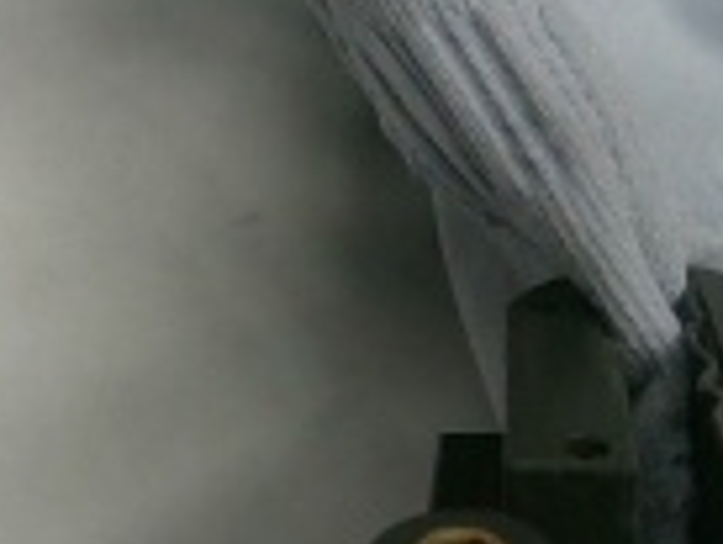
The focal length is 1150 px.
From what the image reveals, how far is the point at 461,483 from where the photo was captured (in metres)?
0.091

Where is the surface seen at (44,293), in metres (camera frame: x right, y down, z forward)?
(-0.039, 0.003, 0.153)

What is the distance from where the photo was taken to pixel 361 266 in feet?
0.534

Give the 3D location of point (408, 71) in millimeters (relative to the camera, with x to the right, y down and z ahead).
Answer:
(5, -18, 107)

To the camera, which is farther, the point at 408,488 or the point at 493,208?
the point at 408,488

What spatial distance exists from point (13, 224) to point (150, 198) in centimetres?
1.8

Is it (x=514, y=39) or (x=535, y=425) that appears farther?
(x=514, y=39)

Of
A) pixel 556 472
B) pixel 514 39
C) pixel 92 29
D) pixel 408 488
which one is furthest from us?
pixel 92 29

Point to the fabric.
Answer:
(577,219)

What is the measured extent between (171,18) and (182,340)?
0.055 m

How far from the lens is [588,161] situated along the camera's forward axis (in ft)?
0.348

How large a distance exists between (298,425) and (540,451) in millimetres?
72

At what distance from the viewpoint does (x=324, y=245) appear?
6.44 inches

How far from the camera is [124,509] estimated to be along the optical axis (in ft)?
0.457

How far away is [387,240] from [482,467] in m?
0.077

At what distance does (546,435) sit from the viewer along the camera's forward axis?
0.271 feet

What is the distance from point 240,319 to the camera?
155mm

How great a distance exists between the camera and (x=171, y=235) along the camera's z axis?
0.526 feet
